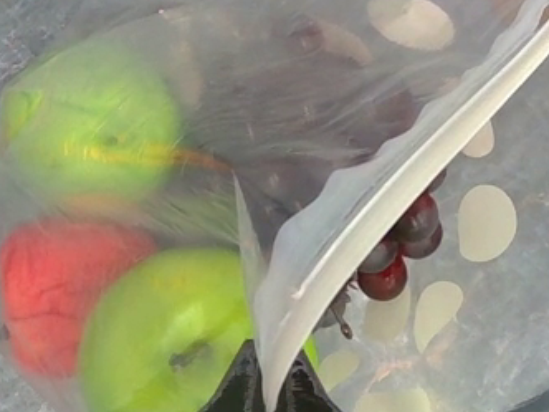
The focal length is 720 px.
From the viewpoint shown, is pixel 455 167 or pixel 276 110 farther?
pixel 455 167

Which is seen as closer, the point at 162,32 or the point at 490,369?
the point at 162,32

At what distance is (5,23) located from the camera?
1.031 ft

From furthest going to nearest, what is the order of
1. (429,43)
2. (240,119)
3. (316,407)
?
(429,43), (240,119), (316,407)

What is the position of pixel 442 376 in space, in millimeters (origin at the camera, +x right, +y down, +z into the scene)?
(83, 85, 349)

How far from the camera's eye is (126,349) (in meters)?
0.217

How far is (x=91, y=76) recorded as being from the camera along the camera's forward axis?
0.303 m

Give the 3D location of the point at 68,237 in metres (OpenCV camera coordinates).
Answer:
(-0.075, 0.012, 0.262)

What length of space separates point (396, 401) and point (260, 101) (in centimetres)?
15.8

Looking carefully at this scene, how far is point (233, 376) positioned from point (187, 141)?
187 mm

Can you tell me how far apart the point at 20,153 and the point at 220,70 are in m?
0.092

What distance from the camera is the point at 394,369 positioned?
1.130 feet

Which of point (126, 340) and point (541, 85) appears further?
point (541, 85)

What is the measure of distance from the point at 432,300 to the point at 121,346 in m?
0.180

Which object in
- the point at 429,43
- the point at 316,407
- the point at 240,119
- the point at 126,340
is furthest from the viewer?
the point at 429,43

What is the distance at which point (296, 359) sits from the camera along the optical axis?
128 mm

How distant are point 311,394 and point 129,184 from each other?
7.11 inches

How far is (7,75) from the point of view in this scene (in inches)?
12.35

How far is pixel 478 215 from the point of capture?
1.157 ft

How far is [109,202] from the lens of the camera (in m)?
0.271

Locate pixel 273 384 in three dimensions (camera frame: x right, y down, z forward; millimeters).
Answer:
(0, 30, 116)

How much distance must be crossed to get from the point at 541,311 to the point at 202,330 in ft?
0.701

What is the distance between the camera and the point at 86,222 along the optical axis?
265 millimetres
